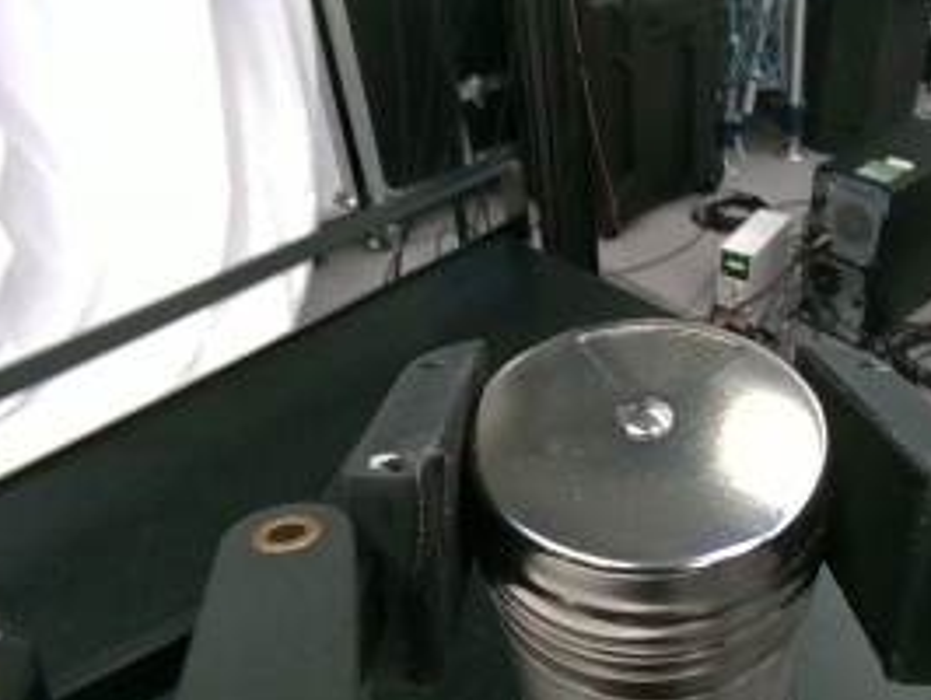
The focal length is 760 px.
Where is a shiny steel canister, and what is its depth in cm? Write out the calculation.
Position in the image: (649, 537)
Opposite edges: (481, 549), (817, 549)
Apparent span = 817 - 481 = 336 px
Actual span ≈ 3.3 cm
Depth = focal length * actual span / apparent span = 760 * 3.3 / 336 = 7.5 cm
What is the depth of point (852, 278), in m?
1.480
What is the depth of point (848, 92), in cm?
210.7
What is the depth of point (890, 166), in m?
1.419
